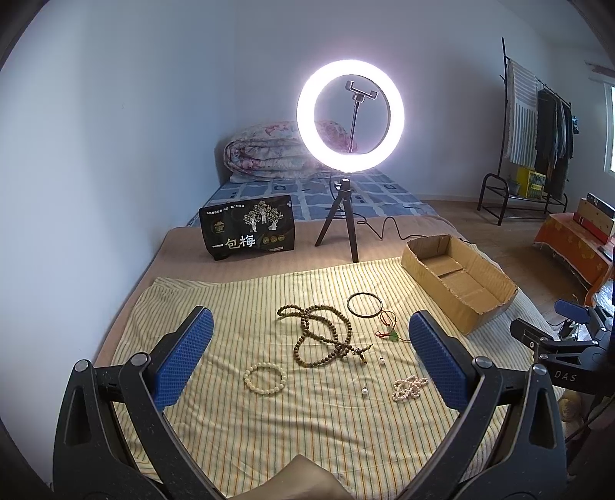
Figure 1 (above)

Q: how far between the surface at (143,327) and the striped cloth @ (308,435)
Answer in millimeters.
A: 360 millimetres
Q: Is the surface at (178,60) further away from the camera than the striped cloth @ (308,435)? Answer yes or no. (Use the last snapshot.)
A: Yes
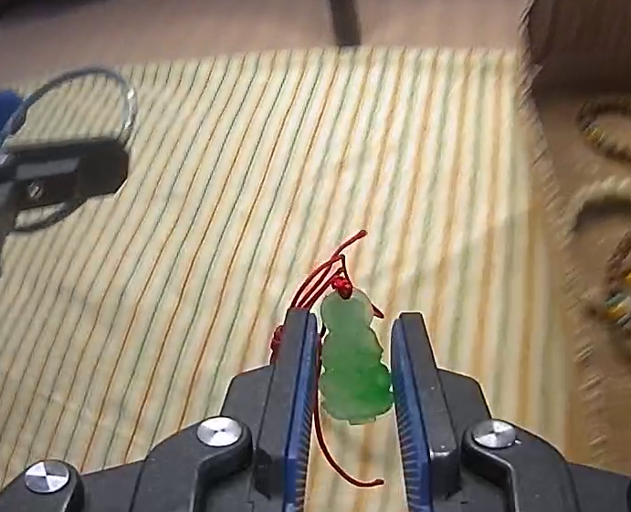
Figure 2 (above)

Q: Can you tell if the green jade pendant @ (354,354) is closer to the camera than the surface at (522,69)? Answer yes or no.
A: Yes
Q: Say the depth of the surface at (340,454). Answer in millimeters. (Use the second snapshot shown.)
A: 203 millimetres
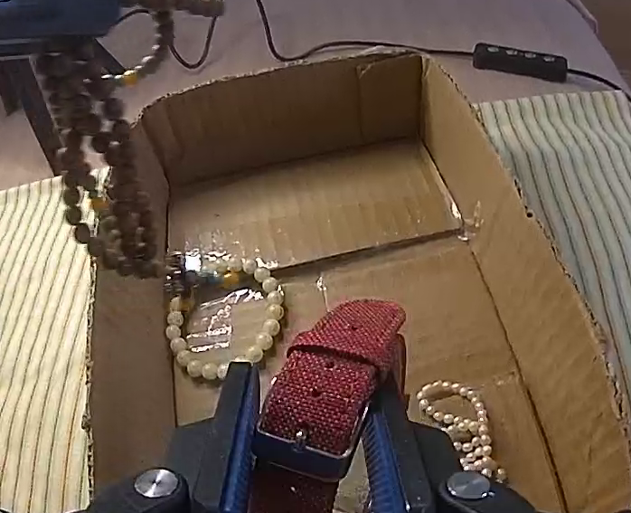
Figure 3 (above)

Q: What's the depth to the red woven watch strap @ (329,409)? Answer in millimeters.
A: 100 millimetres
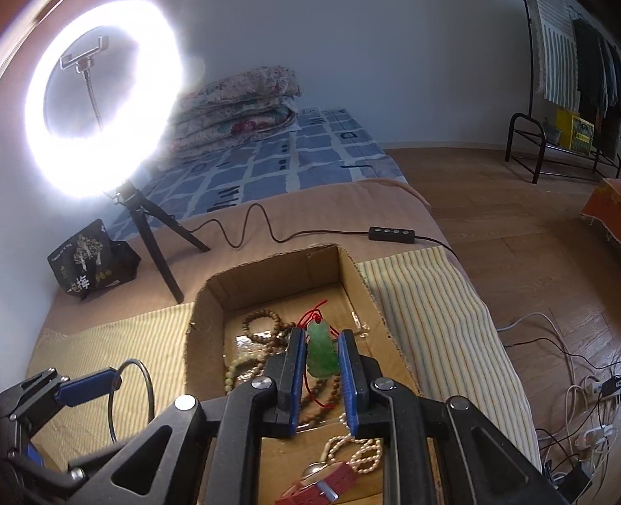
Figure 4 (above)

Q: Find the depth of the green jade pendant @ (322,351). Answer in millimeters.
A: 119 millimetres
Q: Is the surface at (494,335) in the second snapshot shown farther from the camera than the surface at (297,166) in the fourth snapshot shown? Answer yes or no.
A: No
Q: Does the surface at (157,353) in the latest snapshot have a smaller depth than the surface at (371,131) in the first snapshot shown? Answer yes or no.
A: Yes
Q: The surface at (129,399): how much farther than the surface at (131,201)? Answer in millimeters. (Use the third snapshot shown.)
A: 50 millimetres
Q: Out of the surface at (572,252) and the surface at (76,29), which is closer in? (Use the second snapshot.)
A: The surface at (572,252)
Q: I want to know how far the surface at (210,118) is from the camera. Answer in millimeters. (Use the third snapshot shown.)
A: 298 millimetres
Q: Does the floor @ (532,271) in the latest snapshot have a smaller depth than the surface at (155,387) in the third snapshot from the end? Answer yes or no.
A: No
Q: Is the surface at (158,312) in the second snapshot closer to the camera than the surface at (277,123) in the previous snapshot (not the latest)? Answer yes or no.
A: Yes
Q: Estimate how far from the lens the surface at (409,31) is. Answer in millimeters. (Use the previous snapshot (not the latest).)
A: 412 millimetres
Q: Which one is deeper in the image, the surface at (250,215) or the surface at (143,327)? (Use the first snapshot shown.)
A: The surface at (250,215)
